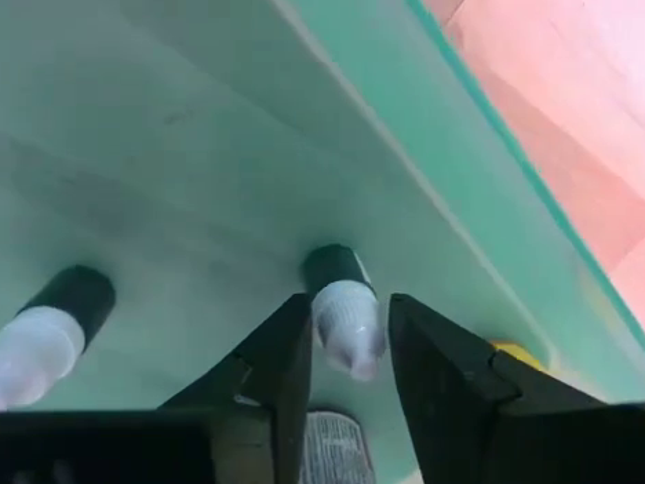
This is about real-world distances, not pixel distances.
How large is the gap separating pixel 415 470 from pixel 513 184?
0.382 ft

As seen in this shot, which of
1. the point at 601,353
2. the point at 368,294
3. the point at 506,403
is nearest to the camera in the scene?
the point at 506,403

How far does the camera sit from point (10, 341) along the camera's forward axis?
0.099 meters

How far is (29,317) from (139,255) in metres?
0.035

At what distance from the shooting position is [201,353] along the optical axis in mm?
147

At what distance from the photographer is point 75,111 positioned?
116 mm

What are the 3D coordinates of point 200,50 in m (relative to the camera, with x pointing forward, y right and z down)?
(0.114, -0.031, -0.049)

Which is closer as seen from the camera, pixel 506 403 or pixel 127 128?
pixel 506 403

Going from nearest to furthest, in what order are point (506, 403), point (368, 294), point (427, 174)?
point (506, 403)
point (368, 294)
point (427, 174)

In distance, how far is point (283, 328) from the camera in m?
0.086

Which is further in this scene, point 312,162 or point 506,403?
point 312,162

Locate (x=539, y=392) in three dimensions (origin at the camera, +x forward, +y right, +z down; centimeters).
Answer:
(6.4, 3.1, 2.1)

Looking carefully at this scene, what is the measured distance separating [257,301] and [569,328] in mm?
110

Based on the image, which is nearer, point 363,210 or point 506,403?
point 506,403

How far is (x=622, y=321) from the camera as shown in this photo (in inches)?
6.34

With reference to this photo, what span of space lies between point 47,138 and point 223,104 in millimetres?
48

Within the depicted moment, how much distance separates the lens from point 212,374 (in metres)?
0.068

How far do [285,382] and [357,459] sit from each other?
0.095 metres

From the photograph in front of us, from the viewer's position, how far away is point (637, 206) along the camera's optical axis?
0.144 metres

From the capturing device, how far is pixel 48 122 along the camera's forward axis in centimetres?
11.6

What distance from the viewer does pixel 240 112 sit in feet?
0.397

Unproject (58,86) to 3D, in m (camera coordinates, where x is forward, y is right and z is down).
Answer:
(0.114, -0.068, -0.040)

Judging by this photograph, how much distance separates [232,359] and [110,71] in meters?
0.084
